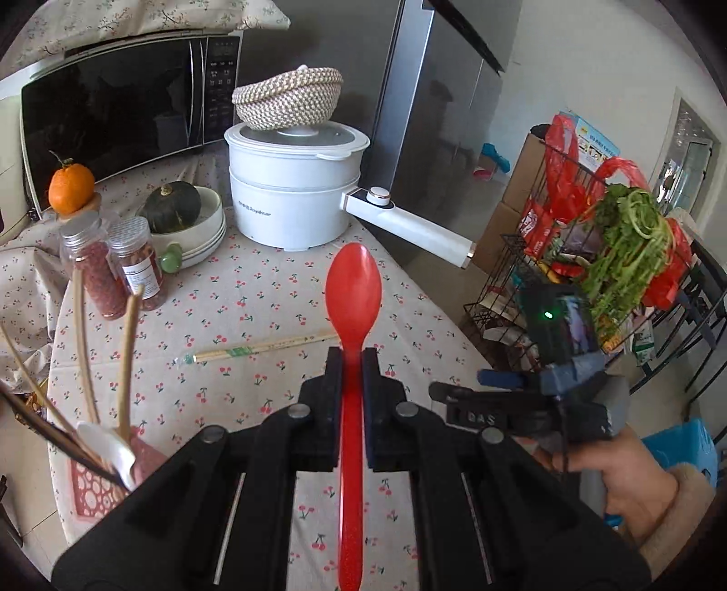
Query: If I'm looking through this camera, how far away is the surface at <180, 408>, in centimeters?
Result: 23.6
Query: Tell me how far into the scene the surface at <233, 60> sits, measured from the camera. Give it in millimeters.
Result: 383
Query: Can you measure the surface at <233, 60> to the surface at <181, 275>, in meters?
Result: 0.433
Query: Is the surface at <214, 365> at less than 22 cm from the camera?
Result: no
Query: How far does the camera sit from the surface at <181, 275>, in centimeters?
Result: 36.8
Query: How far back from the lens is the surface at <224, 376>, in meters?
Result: 0.278
